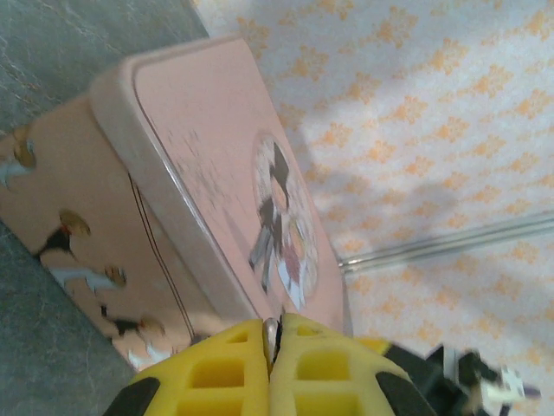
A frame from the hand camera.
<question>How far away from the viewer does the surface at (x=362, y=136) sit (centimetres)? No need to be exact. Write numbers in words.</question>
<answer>Sixty centimetres.</answer>
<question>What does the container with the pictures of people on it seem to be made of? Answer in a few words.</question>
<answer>Painted metal</answer>
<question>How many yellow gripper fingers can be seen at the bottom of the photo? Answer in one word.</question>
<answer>Two</answer>
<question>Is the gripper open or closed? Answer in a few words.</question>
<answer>Closed, or very nearly</answer>
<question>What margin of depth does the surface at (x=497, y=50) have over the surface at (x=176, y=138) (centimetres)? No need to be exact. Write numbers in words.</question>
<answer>Thirty-six centimetres.</answer>
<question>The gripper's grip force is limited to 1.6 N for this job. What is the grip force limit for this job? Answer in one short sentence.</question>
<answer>The grip force limit is 1.6 N.</answer>
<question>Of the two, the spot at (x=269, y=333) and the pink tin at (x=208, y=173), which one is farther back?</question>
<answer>The pink tin.</answer>
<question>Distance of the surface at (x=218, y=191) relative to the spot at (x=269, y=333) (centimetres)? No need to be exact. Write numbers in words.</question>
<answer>Eight centimetres.</answer>
